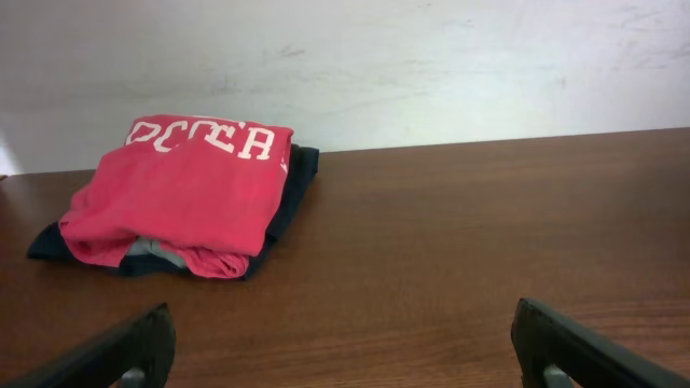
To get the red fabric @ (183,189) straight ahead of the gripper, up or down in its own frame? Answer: To aim directly at the red fabric @ (183,189), the end effector must shift, in its own frame, down.
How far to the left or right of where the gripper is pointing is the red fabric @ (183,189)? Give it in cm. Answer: For the red fabric @ (183,189): 15.9 centimeters left.
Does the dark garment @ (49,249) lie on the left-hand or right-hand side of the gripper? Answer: Left, I think.
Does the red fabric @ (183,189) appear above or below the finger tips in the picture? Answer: The red fabric @ (183,189) appears above the finger tips in the picture.
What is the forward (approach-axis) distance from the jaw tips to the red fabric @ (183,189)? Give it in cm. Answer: About 24.1 centimeters.
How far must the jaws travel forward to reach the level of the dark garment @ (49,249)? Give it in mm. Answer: Around 249 millimeters forward.
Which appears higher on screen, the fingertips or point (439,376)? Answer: The fingertips are higher in the image.
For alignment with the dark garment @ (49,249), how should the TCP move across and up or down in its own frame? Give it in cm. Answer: The gripper should go 33.1 centimeters left and 15.3 centimeters down.
